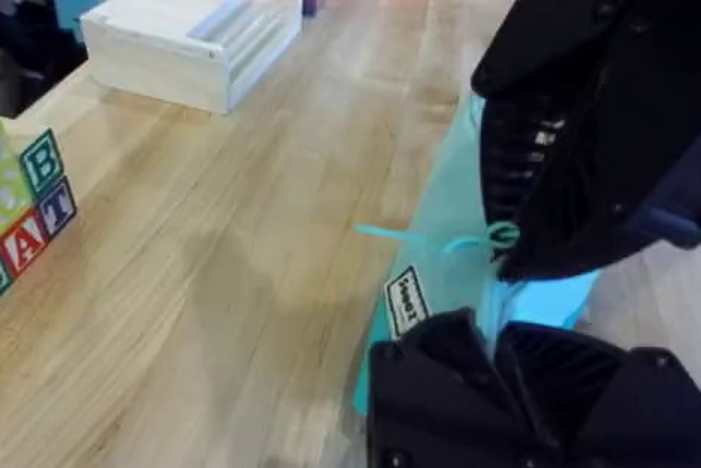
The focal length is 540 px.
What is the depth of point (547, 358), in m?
0.15
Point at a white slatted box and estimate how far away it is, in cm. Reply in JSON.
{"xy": [193, 44], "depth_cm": 38.9}
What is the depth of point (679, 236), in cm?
14.9
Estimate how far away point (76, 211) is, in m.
0.33
